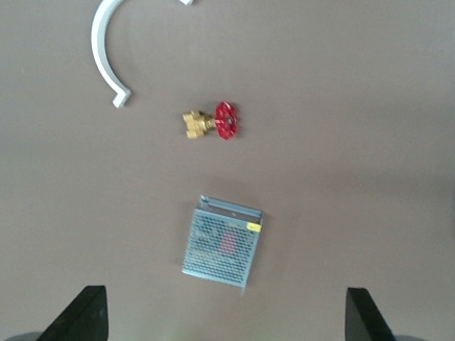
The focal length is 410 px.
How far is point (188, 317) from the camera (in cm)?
68.4
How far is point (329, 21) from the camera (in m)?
0.535
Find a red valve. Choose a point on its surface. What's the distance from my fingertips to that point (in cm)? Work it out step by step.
Where the fingertips would meet: at (226, 309), depth ≈ 16.4 cm
Red valve: at (225, 111), depth ≈ 54.5 cm
Forward = object depth − fingertip depth = 54.5 − 16.4 = 38.1 cm
Right of the fingertips ≈ -2.4 cm
Down from the fingertips ≈ -12.4 cm
Distance = √(forward² + right² + down²) = √(38.1² + (-2.4)² + (-12.4)²) = 40.1 cm
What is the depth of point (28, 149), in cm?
62.3
